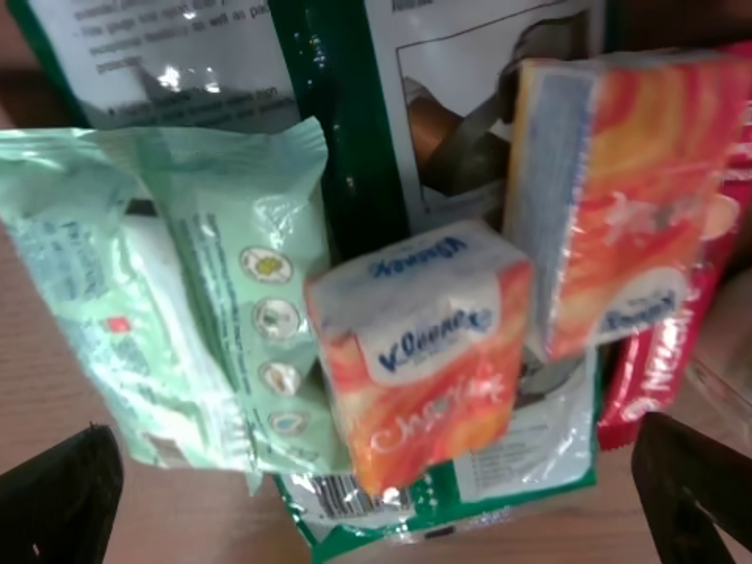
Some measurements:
the small orange packet @ x=419, y=307 side relative to gripper (left/right): right
left-right and up-down from the gripper axis to the green packet @ x=160, y=218: left 0.045 m / up 0.037 m
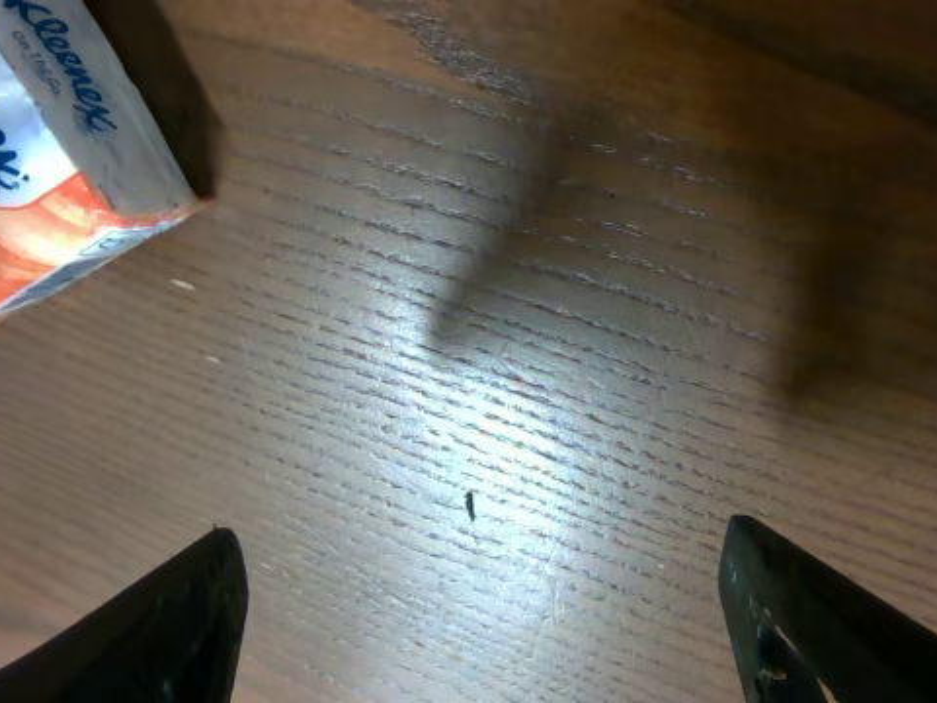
the small orange packet @ x=18, y=176 side relative to gripper (left/right): left
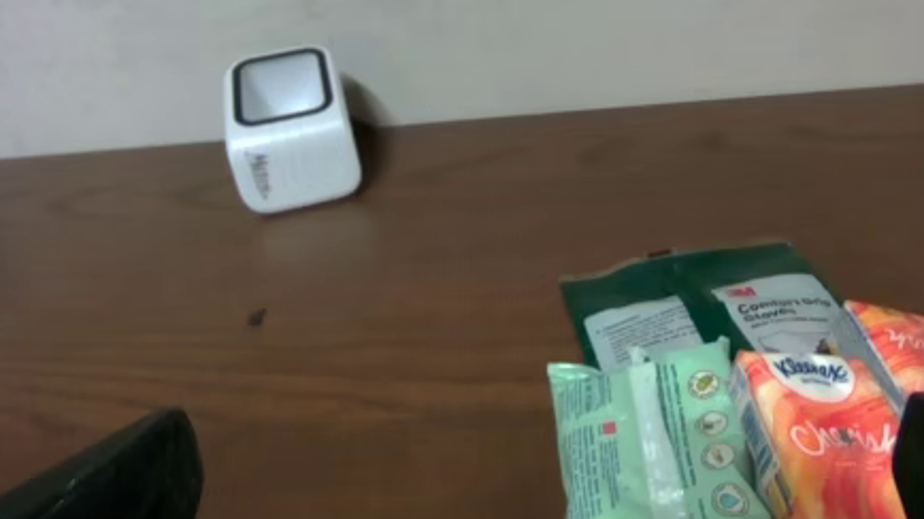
the small orange packet @ x=818, y=415 side relative to gripper (left/right): right
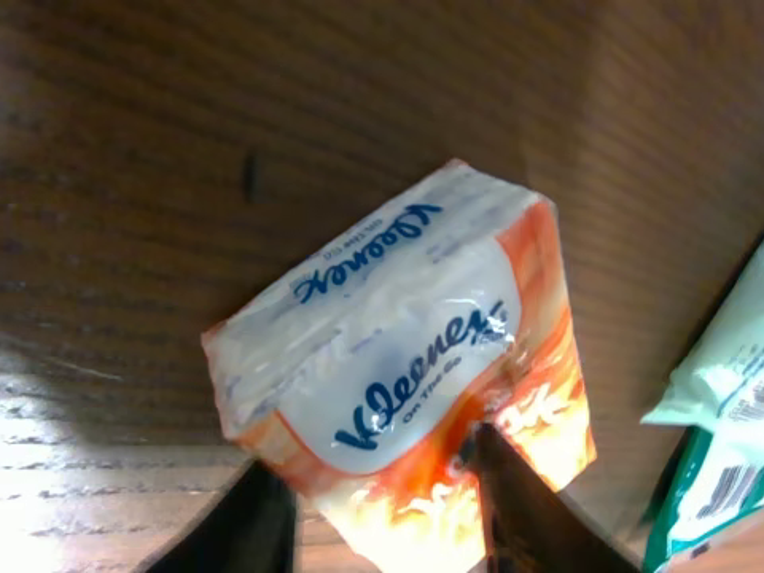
the green packet @ x=734, y=476 side relative to gripper (left/right): right
